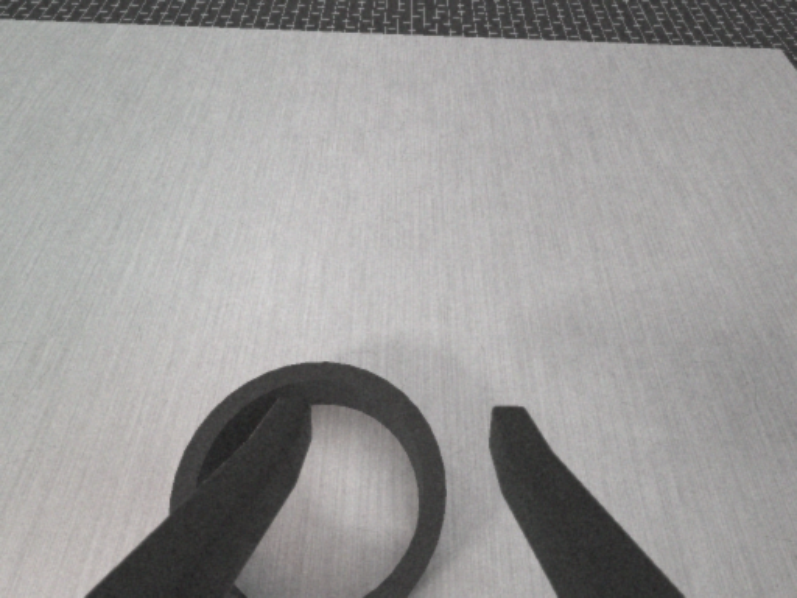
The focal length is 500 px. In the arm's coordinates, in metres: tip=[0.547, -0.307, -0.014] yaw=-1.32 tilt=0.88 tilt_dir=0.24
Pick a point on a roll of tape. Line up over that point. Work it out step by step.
Roll of tape: at (338, 393)
Where the gripper would land if lowered vertically: (394, 490)
Gap right in the image ~ -0.025 m
Gap up in the image ~ 0.032 m
Image right, in the arm's axes = (cos(yaw), sin(yaw)) = (cos(-1.32), sin(-1.32)) = (0.248, -0.969)
Image up, in the arm's axes = (-sin(yaw), cos(yaw)) = (0.969, 0.248)
Move = gap right * image right + gap up * image up = -0.025 * (0.248, -0.969) + 0.032 * (0.969, 0.248) = (0.025, 0.032) m
Goal = tip + move = (0.547, -0.307) + (0.025, 0.032) = (0.572, -0.275) m
Distance to move = sqrt(0.025**2 + 0.032**2) = 0.041 m
Already lined up (within 0.02 m)? 0.041 >= 0.02, so no
